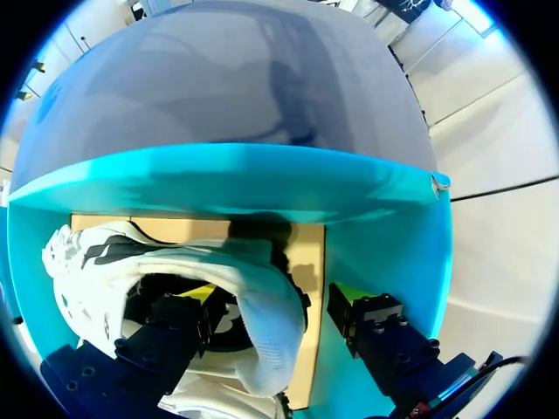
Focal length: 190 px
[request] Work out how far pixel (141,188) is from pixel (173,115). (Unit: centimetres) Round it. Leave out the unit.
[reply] 19
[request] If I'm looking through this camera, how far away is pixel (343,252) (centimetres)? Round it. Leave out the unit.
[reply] 14
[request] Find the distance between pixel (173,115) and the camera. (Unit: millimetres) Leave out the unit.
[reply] 180
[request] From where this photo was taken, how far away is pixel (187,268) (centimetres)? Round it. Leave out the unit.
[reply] 8
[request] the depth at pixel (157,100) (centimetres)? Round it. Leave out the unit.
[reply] 18
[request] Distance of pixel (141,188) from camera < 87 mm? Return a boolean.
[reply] True
